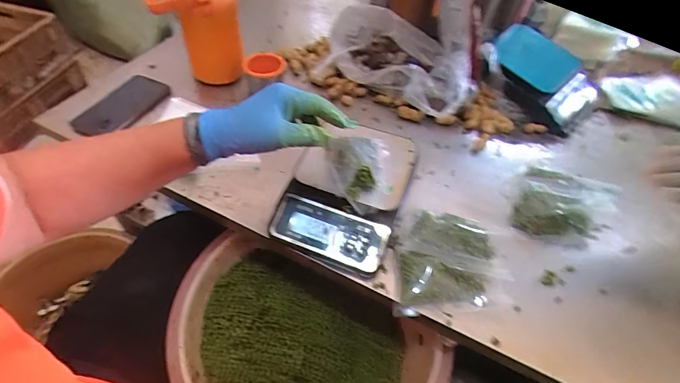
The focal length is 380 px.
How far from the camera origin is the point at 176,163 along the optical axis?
38.9cm

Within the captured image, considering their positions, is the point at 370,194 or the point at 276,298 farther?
the point at 276,298

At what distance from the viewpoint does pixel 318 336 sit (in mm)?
592

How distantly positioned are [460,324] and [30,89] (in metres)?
1.412

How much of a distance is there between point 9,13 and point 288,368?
155.1 cm

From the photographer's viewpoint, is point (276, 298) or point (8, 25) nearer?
point (276, 298)

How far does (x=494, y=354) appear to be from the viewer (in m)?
0.421

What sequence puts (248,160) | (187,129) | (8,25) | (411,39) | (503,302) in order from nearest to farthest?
(187,129), (503,302), (248,160), (411,39), (8,25)

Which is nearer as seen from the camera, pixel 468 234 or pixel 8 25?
pixel 468 234

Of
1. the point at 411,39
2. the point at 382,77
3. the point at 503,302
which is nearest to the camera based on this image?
the point at 503,302

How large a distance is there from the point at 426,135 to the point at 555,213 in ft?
0.793

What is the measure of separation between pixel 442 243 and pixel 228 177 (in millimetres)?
316

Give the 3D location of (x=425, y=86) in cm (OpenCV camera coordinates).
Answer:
(15.0, -18.6, 67.4)

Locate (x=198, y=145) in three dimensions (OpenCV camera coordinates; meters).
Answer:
(-0.144, -0.047, 0.387)

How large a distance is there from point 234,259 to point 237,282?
3.9cm

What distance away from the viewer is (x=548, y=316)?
1.472 feet

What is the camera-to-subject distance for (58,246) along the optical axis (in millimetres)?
850

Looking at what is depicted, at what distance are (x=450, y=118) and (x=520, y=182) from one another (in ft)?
0.554

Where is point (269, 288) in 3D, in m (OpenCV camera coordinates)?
(-0.109, 0.149, 0.587)

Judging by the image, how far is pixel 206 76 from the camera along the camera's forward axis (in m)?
0.728

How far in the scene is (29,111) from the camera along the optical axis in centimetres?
118.5

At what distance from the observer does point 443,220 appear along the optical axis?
1.571ft

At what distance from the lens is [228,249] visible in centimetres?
59.0
